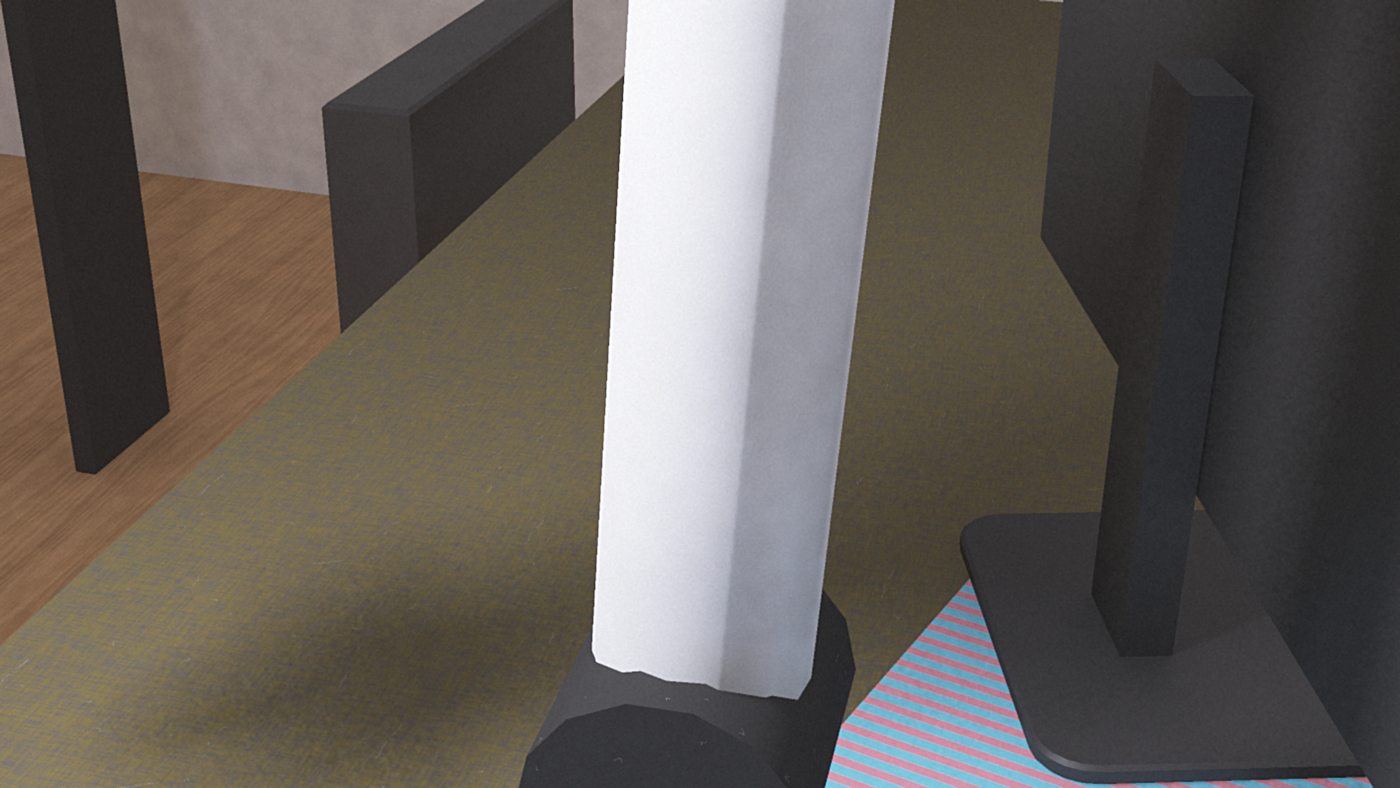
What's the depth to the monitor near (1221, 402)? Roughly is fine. 31 inches.
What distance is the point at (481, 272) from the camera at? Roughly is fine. 51 inches.
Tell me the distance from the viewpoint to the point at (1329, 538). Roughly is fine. 26 inches.
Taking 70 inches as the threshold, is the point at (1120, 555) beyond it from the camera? Nope.
